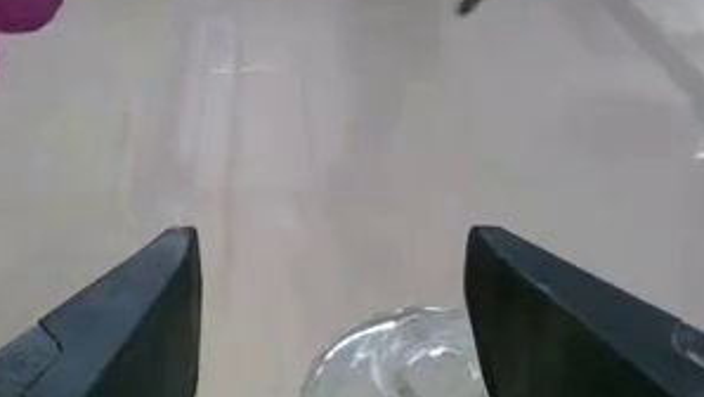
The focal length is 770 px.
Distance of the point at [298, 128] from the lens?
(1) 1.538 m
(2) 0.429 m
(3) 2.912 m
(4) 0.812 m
(2) 0.429 m

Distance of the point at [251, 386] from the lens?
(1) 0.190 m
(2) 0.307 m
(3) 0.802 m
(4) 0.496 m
(2) 0.307 m

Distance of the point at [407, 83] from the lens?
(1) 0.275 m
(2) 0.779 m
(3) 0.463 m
(3) 0.463 m

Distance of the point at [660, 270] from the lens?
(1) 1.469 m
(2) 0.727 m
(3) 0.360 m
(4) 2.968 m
(3) 0.360 m

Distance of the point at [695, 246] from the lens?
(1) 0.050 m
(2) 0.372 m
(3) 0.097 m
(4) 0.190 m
(2) 0.372 m

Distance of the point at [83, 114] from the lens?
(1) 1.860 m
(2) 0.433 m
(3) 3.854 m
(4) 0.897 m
(2) 0.433 m

